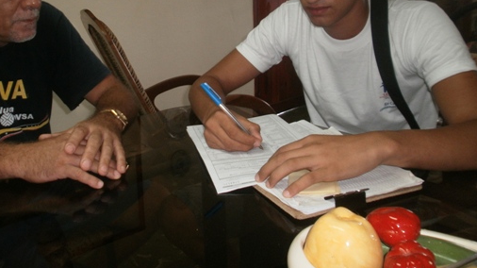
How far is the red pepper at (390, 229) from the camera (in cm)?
44.0
